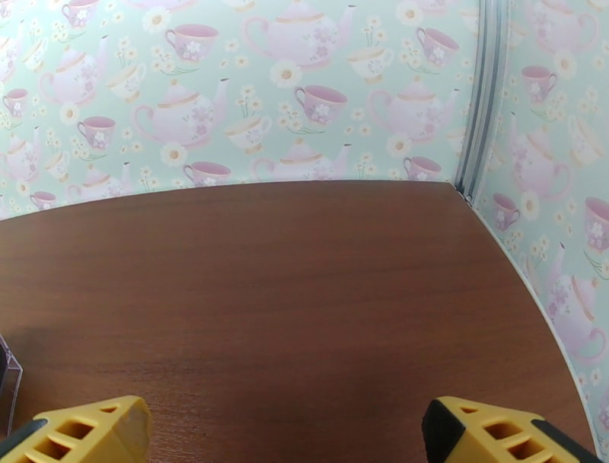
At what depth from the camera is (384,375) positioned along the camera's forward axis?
21.0cm

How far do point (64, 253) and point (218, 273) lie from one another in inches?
8.17

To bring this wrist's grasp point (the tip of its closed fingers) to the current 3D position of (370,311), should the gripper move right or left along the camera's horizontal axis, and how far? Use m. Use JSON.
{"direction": "right", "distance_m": 0.056}

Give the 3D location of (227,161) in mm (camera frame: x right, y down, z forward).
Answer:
(-99, -126, 430)

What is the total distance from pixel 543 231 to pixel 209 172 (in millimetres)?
460

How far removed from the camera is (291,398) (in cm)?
19.9

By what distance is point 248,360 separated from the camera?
0.220 metres

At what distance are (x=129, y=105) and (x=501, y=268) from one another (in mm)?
502

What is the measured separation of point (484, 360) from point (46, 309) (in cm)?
40.6

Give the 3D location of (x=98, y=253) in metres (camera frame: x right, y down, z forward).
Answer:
(-0.221, 0.001, 0.304)

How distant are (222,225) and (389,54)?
30.0 centimetres

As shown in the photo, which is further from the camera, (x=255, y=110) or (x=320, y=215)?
(x=255, y=110)

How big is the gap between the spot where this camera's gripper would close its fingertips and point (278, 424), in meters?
0.113

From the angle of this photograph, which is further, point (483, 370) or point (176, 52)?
point (176, 52)

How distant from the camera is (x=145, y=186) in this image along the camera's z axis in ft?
1.437

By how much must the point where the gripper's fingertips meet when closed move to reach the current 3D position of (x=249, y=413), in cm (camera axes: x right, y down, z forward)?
(-3.4, 5.6, 9.9)

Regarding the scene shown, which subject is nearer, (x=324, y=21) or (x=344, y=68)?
(x=324, y=21)

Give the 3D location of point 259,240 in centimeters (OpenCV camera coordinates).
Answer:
(-3.9, -1.2, 31.9)

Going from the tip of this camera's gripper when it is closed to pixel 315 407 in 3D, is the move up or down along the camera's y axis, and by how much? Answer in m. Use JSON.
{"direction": "down", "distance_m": 0.053}

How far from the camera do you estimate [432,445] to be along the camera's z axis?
8.2cm

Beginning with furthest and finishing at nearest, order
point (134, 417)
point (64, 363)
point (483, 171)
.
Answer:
point (483, 171), point (64, 363), point (134, 417)

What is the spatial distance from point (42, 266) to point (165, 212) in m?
0.177

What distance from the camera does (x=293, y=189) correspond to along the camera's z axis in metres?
0.393

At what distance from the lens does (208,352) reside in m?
0.223

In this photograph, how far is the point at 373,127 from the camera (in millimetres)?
409

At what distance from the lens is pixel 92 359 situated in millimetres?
208

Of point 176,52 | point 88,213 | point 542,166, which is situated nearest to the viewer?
point 542,166
